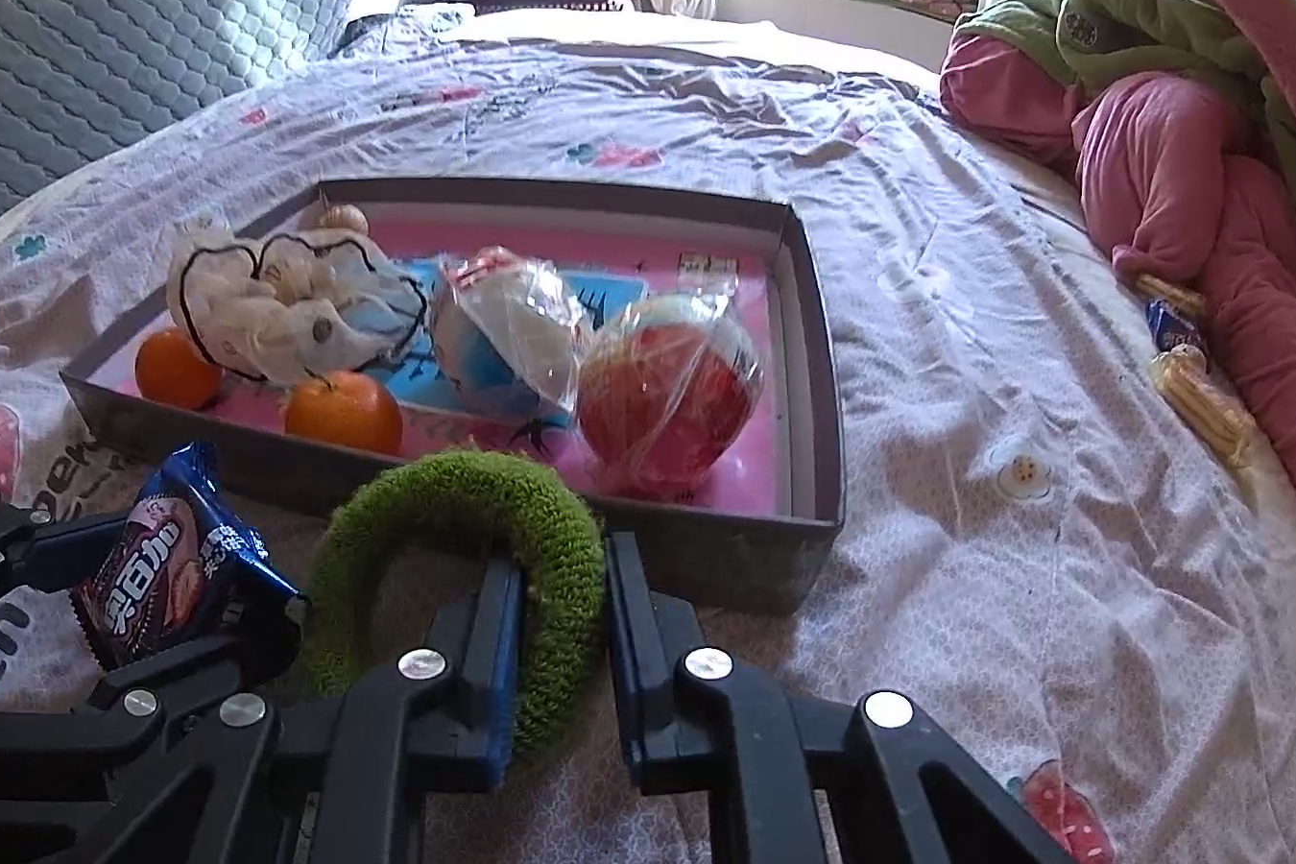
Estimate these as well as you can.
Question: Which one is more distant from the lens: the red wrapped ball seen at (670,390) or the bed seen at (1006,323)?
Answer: The bed

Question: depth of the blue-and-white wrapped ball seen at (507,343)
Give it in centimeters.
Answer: 17.1 centimeters

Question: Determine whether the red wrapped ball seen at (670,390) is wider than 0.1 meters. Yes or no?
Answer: No

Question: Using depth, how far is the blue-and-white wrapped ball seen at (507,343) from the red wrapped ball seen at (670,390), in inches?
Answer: 2.2 inches

